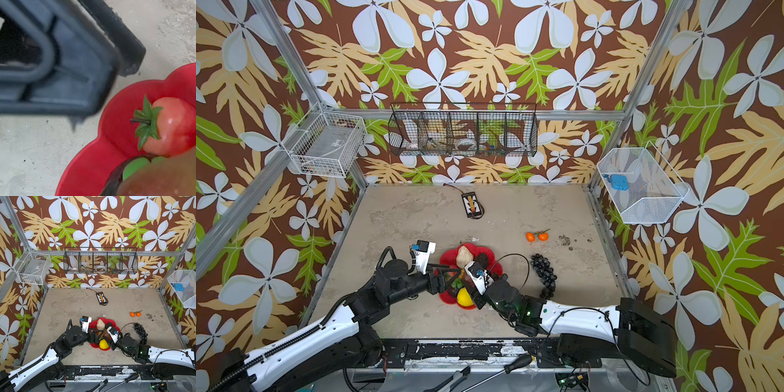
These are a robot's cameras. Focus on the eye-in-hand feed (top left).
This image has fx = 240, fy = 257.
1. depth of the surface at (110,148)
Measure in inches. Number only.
9.8
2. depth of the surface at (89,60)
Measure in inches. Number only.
2.1
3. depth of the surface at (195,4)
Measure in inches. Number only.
16.3
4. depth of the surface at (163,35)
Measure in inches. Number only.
14.9
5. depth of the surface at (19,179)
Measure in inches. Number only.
11.7
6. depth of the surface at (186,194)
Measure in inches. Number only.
2.8
